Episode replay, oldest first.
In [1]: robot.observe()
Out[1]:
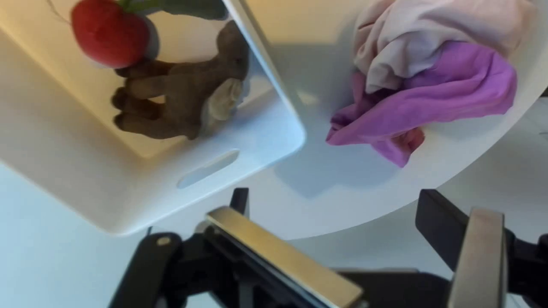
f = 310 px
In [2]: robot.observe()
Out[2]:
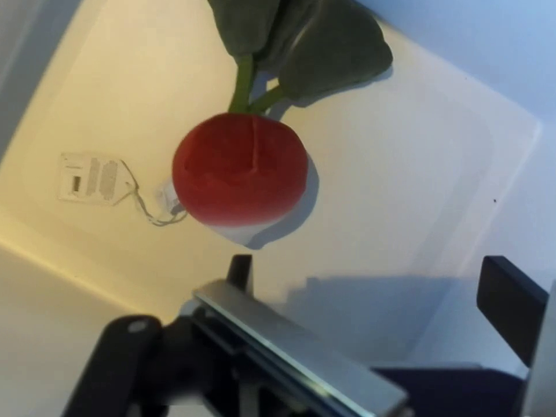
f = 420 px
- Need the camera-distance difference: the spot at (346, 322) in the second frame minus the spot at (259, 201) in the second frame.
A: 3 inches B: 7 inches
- A
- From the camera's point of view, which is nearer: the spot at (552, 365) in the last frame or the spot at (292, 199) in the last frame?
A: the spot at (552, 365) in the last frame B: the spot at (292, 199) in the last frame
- A
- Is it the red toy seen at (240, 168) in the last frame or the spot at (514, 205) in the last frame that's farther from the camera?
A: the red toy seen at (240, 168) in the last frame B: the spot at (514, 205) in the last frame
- B
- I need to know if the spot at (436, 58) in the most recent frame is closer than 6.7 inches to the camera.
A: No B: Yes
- A
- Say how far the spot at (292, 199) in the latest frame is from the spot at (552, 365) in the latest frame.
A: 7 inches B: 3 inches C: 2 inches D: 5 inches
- A
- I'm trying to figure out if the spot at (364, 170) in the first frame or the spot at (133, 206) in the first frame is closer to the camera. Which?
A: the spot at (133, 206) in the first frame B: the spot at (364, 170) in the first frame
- A
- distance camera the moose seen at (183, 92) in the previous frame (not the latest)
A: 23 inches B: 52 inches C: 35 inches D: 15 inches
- D
